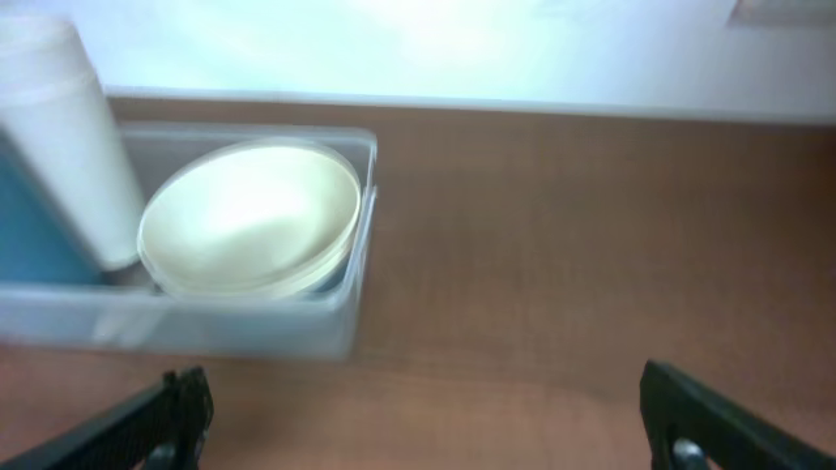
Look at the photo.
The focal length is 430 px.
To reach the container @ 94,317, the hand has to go left.
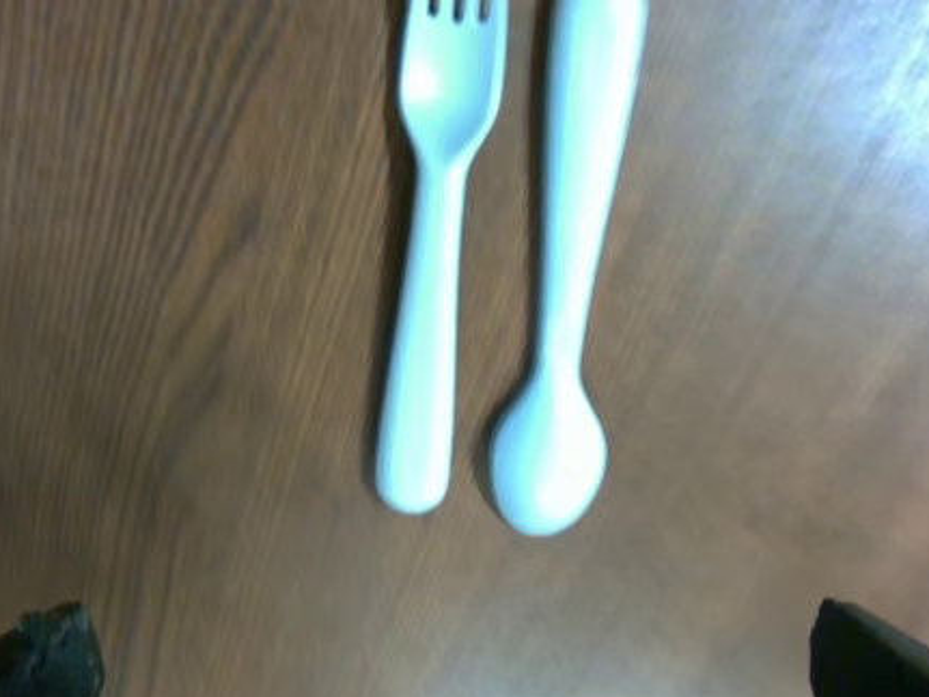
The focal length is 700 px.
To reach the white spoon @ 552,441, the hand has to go right.
